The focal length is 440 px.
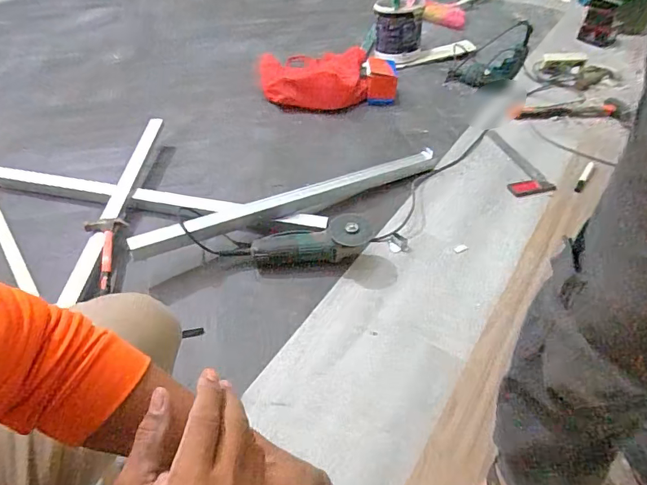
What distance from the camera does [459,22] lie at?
6.030 feet

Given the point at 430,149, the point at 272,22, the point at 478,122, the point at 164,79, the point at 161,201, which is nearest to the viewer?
the point at 161,201

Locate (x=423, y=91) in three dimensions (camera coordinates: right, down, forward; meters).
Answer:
(0.336, -0.510, 1.509)

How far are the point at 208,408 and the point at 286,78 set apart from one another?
133.8cm

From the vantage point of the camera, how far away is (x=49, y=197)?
1.104 meters

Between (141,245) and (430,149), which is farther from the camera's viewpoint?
(430,149)

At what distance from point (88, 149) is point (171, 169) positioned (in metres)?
0.257

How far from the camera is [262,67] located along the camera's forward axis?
1576 mm

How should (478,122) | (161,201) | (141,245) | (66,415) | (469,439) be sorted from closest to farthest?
1. (66,415)
2. (469,439)
3. (141,245)
4. (161,201)
5. (478,122)

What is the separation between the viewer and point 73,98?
1.536 metres

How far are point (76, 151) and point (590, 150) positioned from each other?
1516mm

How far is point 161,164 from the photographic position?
1323 millimetres

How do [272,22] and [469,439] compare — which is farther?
[272,22]

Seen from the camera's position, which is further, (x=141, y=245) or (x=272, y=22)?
(x=272, y=22)

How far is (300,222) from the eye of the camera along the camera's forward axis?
1037 millimetres

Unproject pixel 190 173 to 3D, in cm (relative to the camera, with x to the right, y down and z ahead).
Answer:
(-40.8, -20.9, 132.6)

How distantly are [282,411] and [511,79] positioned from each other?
1.320m

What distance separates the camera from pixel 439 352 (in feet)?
2.792

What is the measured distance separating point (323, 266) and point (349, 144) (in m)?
0.555

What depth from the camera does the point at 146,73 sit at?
1.693m

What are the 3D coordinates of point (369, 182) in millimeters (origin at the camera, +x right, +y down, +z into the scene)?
(116, -154, 1142)

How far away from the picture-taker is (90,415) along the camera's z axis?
0.379 meters

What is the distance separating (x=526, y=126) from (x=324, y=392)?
104.3cm
